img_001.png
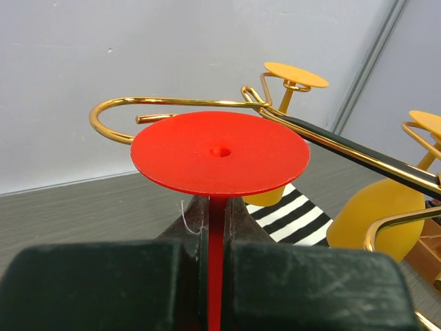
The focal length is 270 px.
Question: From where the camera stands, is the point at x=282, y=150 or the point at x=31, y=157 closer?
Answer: point at x=282, y=150

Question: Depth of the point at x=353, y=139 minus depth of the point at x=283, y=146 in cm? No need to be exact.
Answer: 75

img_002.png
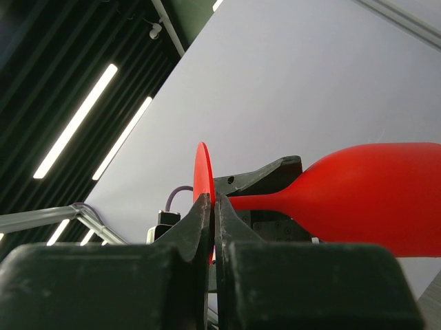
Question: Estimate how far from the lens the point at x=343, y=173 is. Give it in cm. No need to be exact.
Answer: 16

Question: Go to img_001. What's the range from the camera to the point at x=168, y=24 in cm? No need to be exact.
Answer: 45

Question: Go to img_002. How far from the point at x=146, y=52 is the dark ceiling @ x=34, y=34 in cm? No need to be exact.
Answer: 76

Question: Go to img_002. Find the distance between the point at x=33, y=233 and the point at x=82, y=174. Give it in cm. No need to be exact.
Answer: 70

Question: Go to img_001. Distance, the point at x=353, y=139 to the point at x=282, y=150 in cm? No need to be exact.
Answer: 85

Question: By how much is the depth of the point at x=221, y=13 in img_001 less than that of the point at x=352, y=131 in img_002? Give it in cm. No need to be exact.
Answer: 29

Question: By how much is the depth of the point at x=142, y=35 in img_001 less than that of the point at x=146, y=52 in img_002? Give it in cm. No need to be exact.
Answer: 154

